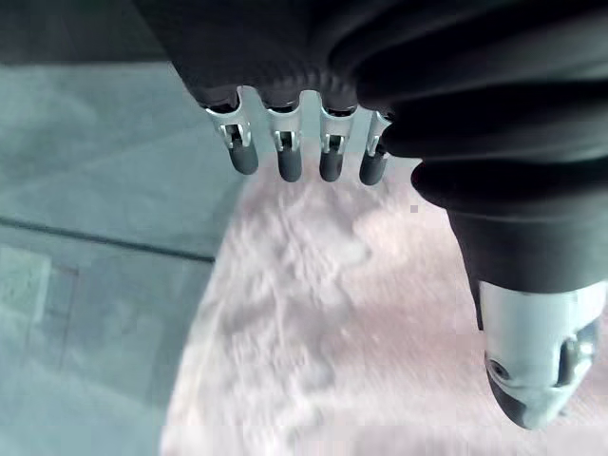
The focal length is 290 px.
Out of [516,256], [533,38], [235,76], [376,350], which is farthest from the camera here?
[376,350]

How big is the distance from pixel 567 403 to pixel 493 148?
22.4 cm

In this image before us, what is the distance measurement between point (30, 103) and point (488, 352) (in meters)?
0.462

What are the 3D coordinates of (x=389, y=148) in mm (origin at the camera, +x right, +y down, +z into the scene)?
(19, -21, 67)

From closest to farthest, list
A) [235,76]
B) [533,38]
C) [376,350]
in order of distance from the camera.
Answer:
[533,38], [235,76], [376,350]

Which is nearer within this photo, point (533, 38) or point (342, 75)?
point (533, 38)

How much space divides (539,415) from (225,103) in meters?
0.150

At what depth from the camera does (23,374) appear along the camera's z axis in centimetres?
30.0

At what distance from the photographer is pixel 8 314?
0.997ft

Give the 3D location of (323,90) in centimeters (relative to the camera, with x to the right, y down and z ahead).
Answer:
(0.3, -3.8, 7.5)

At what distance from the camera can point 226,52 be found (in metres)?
0.071

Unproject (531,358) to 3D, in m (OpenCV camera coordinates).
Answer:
(0.056, 0.031, 0.072)

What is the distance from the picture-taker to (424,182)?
0.066 metres

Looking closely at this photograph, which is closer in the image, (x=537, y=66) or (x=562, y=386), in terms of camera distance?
(x=537, y=66)

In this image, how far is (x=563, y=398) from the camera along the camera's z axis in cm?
7.8

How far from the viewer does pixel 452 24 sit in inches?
1.69

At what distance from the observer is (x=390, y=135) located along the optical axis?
65 mm

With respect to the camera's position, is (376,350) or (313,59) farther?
(376,350)

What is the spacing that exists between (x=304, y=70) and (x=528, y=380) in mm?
99

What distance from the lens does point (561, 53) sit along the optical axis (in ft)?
0.118

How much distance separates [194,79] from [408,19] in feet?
0.216

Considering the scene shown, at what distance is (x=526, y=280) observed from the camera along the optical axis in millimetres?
60
